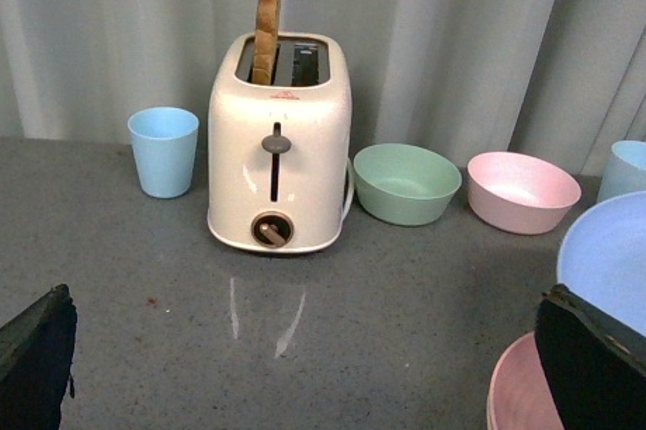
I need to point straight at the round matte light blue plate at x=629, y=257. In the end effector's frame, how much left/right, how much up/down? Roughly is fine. Right: 0.26m and down: 0.17m.
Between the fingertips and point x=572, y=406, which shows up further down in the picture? Point x=572, y=406.
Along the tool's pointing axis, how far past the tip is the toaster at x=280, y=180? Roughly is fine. 0.36m.
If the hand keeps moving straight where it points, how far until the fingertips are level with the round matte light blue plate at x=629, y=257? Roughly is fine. 0.24m.
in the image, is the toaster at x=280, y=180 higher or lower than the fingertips Higher.
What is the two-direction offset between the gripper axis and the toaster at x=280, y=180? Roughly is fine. Right: 0.02m and down: 0.17m.
